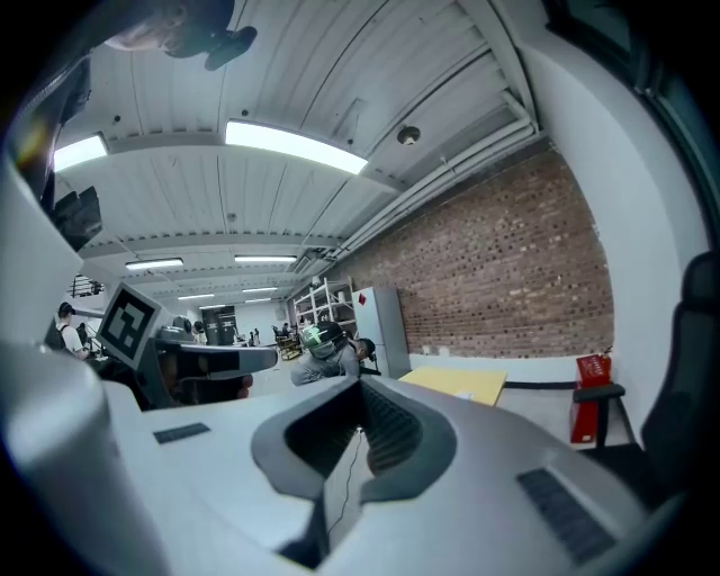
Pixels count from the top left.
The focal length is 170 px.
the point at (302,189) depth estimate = 1.88 m
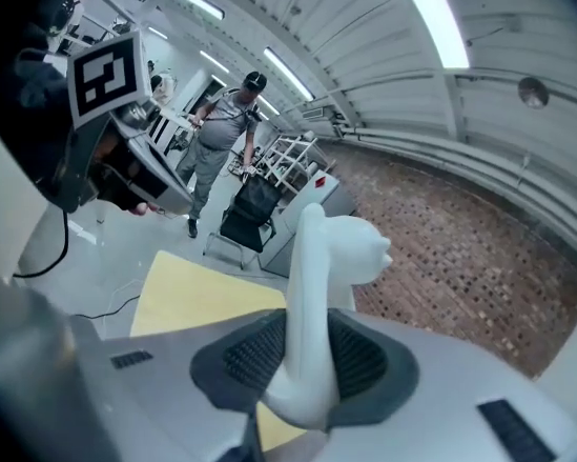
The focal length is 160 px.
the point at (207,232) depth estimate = 1.90 m
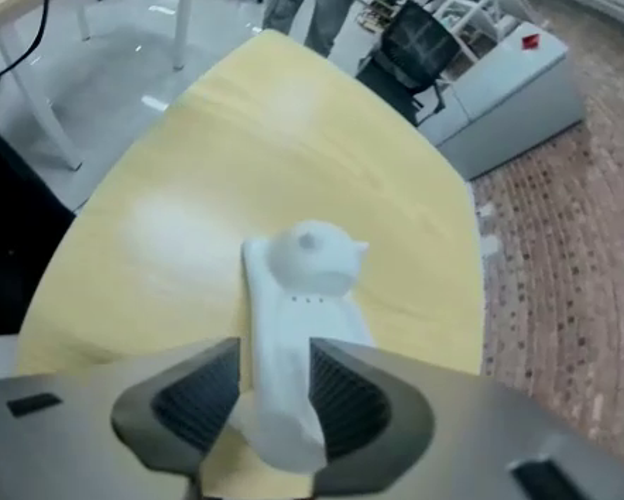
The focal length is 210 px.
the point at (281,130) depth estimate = 0.21 m
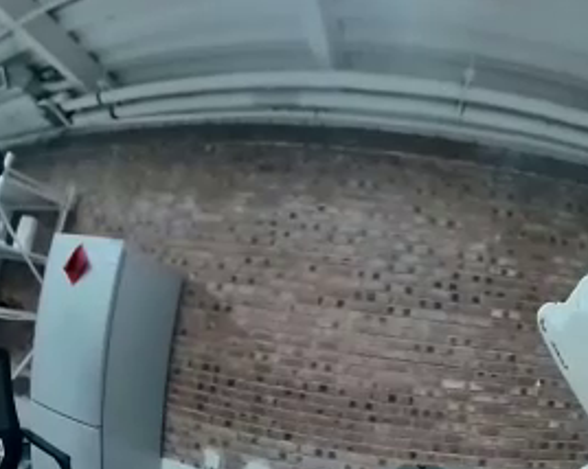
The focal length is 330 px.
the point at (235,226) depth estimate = 2.01 m
